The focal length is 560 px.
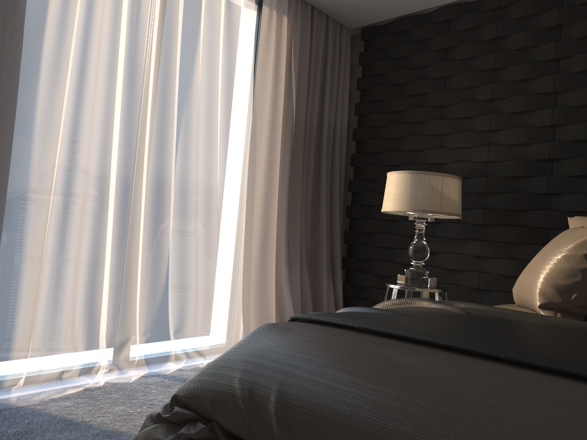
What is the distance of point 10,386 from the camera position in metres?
2.64

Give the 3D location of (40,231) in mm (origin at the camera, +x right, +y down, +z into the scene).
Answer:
(-1133, 48, 2664)

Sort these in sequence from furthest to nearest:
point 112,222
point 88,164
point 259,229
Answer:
point 259,229
point 112,222
point 88,164

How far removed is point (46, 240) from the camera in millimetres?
2772

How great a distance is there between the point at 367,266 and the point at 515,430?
314cm

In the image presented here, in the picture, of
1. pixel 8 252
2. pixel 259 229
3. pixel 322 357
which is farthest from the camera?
pixel 259 229

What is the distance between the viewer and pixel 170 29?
10.3 feet

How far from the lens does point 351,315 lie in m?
1.72

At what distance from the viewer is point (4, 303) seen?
2601mm

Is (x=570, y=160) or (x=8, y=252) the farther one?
(x=570, y=160)

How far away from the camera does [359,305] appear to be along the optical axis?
4.10m

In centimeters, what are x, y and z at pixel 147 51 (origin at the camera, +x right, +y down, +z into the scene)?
(-76, -89, 301)

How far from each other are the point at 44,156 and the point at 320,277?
2024mm

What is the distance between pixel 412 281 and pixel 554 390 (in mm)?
2021

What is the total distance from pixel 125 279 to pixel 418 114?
2178mm

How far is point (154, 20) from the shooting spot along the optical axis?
3036 millimetres

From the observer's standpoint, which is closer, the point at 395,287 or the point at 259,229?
the point at 395,287

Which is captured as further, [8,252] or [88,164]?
[88,164]

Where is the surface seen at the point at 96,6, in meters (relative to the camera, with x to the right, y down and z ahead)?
(-0.95, -1.04, 2.81)

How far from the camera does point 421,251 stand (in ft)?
10.2

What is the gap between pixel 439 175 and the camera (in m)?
2.97

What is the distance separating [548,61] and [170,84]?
2192mm

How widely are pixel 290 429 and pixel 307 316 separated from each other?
47cm
